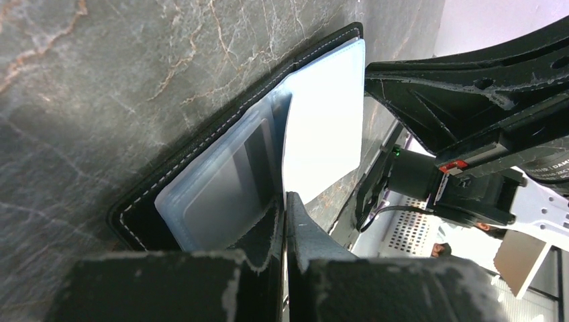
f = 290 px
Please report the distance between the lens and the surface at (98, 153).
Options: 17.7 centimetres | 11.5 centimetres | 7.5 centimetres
7.5 centimetres
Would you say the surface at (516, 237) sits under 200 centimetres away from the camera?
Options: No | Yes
Yes
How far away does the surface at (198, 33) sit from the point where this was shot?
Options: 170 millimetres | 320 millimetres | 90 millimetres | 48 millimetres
90 millimetres
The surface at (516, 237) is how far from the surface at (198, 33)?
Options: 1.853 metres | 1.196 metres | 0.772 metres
1.196 metres
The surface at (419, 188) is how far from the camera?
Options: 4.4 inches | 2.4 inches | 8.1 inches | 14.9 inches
14.9 inches
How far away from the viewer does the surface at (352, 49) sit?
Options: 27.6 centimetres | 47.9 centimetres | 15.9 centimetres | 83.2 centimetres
15.9 centimetres
